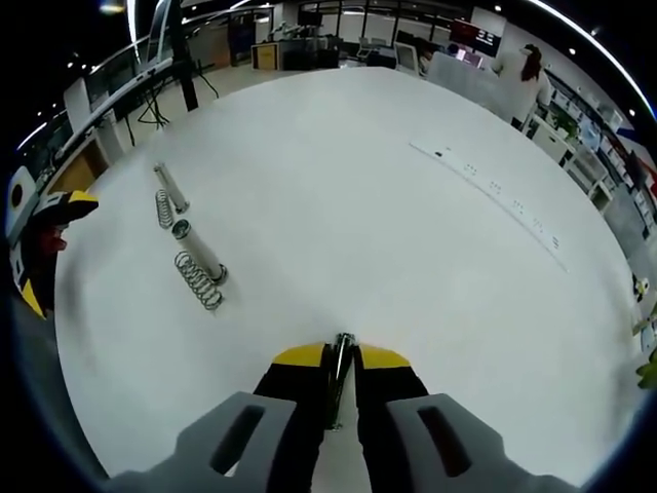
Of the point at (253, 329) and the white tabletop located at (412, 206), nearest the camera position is the point at (253, 329).
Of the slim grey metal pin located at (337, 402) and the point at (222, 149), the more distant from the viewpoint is the point at (222, 149).
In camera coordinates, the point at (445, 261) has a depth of 16.3 centimetres.
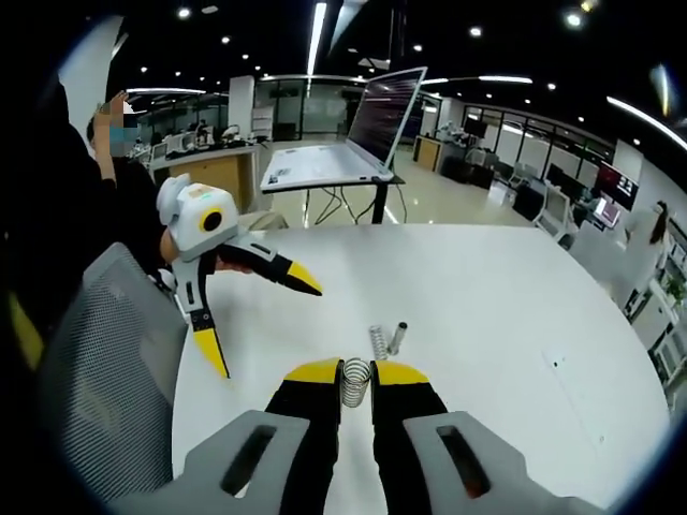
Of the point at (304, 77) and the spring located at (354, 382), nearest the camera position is the spring located at (354, 382).
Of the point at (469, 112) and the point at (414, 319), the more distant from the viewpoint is the point at (469, 112).
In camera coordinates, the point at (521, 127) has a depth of 386.4 centimetres.
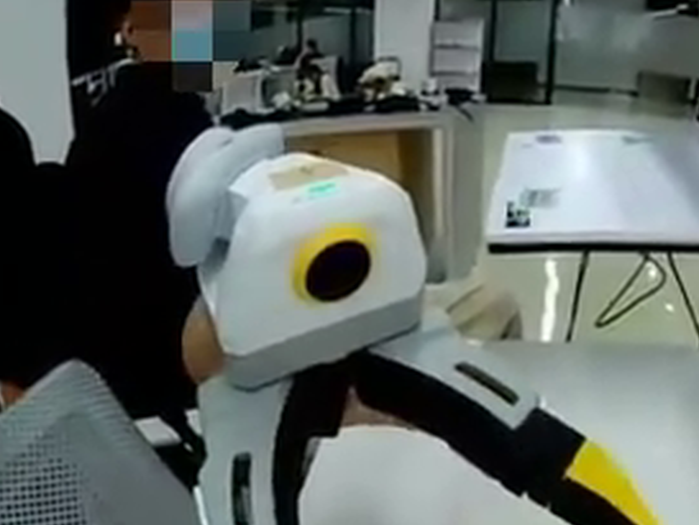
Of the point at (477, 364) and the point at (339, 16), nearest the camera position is the point at (477, 364).
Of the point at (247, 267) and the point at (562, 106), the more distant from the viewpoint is the point at (562, 106).
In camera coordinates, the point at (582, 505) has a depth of 15.7 centimetres.
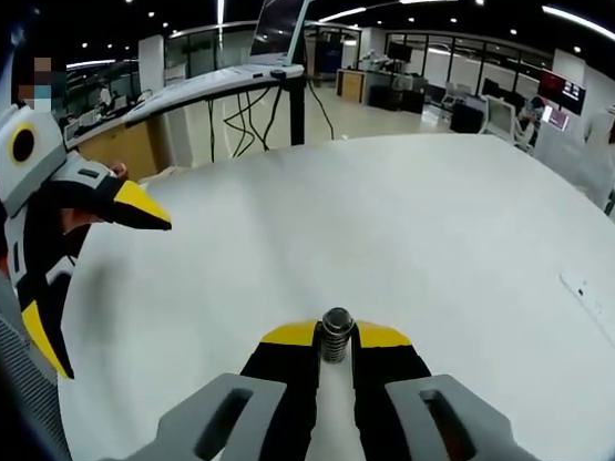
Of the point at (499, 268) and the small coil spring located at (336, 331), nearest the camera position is the small coil spring located at (336, 331).
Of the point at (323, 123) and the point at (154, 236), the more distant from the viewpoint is the point at (323, 123).
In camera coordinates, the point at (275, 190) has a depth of 30.5 centimetres.
